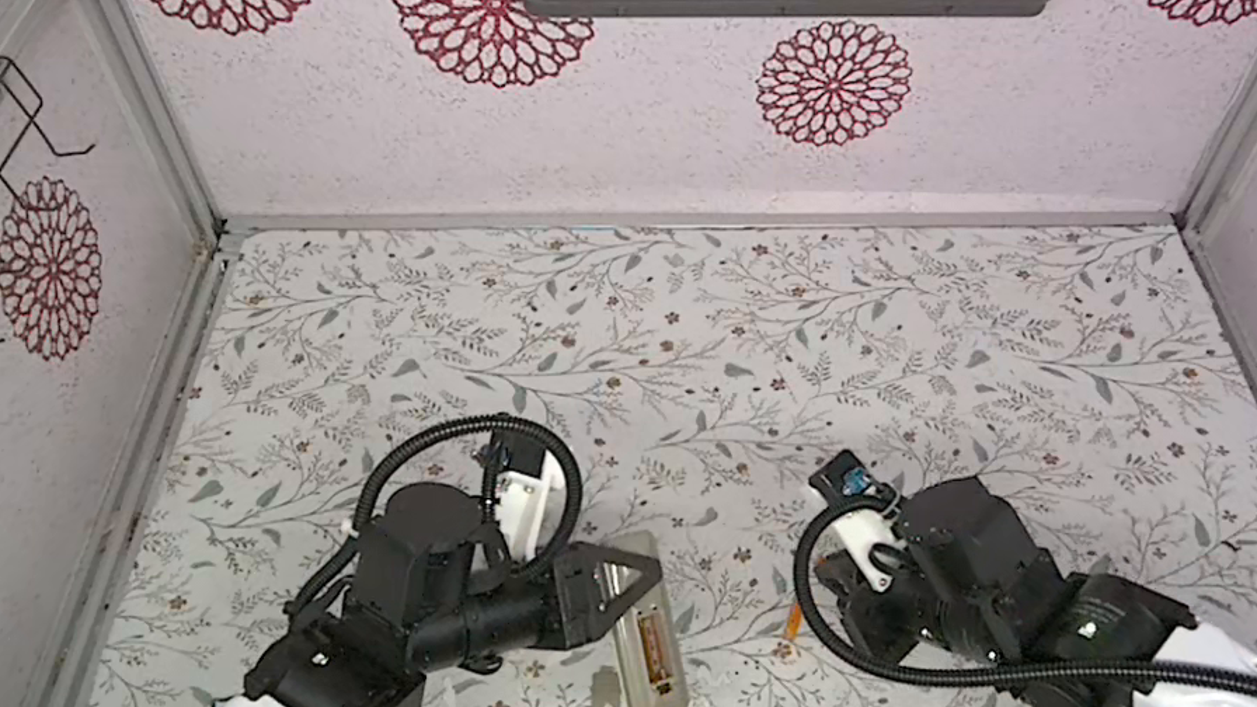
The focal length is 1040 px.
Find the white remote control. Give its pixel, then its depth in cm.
(655, 679), 73.8 cm
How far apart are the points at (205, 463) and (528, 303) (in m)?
0.366
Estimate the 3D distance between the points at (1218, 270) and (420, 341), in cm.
94.3
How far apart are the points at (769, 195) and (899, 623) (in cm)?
66.6
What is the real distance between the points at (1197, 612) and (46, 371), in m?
1.070
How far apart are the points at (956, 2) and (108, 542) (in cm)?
95.1
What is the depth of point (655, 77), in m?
1.138
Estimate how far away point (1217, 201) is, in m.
1.228
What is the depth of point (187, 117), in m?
1.157
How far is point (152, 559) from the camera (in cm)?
96.0
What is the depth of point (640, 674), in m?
0.732
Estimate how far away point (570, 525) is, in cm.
63.9
